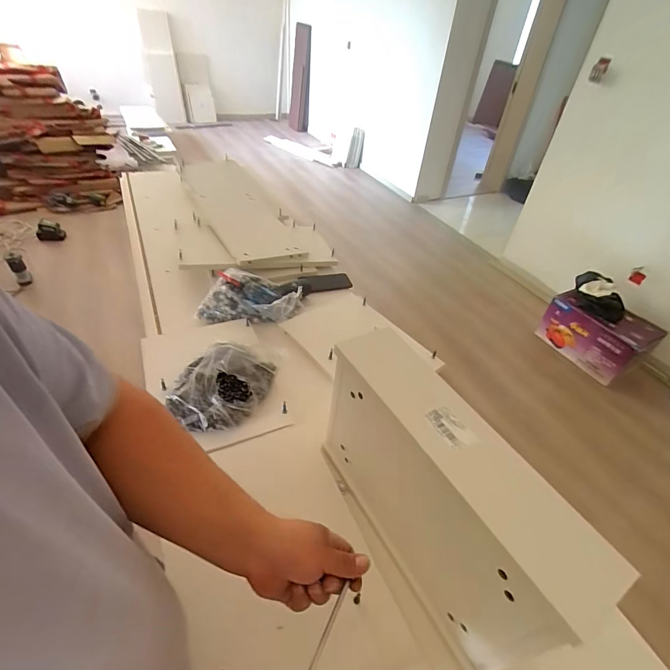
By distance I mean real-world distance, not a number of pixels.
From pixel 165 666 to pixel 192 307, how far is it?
1104mm

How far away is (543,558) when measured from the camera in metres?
0.37

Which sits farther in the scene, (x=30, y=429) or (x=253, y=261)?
(x=253, y=261)

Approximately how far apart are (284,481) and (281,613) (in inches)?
8.46

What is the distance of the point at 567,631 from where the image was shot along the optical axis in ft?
1.10

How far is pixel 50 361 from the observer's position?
322mm

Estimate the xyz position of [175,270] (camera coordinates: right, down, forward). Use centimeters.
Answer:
(-53.3, -21.5, 125.8)

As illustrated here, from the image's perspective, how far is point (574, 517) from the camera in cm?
40.4

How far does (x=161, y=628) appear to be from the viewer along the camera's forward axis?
1.130 ft

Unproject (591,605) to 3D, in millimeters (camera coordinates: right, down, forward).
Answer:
(236, 248, 345)

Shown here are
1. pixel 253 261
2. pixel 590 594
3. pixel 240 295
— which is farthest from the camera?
pixel 253 261

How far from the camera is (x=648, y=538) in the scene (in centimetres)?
209.9

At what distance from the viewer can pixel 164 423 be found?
1.359 ft

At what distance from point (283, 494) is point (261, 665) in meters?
0.25

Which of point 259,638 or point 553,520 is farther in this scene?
point 259,638

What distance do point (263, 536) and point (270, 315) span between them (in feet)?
2.25

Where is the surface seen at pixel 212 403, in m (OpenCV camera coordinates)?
(-0.243, 0.136, 0.742)

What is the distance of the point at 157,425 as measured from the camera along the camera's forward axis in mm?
409

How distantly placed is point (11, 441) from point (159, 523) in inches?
8.48

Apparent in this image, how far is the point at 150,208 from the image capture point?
1690 mm

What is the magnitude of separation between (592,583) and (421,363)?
348 millimetres

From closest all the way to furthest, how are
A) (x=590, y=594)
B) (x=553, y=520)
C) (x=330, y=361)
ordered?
(x=590, y=594) < (x=553, y=520) < (x=330, y=361)

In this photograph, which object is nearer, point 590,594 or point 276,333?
point 590,594
